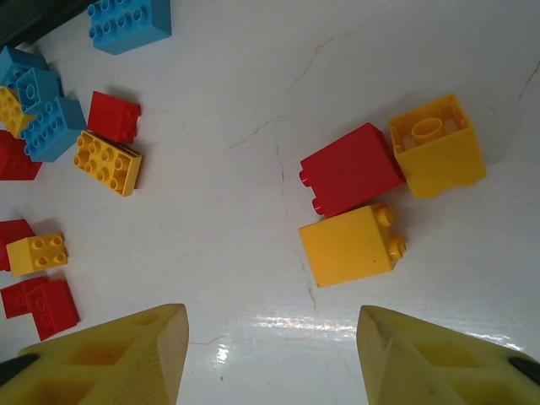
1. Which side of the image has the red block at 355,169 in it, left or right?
right
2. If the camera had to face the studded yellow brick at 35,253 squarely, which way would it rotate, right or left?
left
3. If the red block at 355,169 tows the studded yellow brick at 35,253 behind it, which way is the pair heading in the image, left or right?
right
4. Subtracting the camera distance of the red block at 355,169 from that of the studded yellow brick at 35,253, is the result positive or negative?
positive
